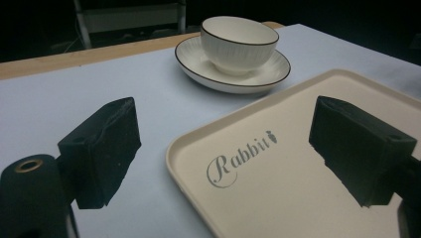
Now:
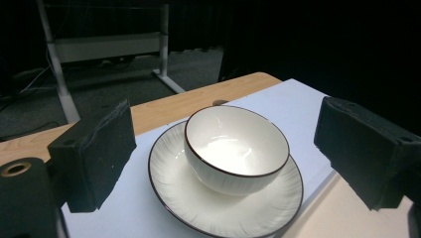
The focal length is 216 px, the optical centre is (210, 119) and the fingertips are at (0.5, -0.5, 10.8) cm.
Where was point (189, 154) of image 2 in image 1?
[207, 38]
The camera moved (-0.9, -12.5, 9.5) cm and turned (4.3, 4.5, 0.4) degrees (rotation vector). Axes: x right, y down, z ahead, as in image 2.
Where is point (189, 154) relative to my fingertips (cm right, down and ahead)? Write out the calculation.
Same point in image 1: (207, 38)
Lens distortion: small
With the camera's turn undone = (207, 38) rotated by (-4.3, -4.5, -0.4) degrees = (190, 56)
Disparity in y = 56 - 154 = -98 px
Pixels from centre = 56 - 119 = -63 px
Depth = (focal length * move down - pixels from centre * move ahead) / disparity = (216 * (-12.5) - (-63) * 9.5) / (-98) = (-2700 - (-598.5)) / (-98) = -2101.5 / (-98) = 21.4 cm
Right of the camera = (x - centre x) * depth / focal length = (189 - 210) * 21.4 / 216 = -2.1 cm
Down from the camera = (y - centre y) * depth / focal length = (154 - 119) * 21.4 / 216 = 3.5 cm
Offset = (right, down, depth) - fingertips = (-2.1, 3.5, 21.4) - (0.5, -0.5, 10.8) = (-2.6, 4.0, 10.6) cm
Between the fingers? no
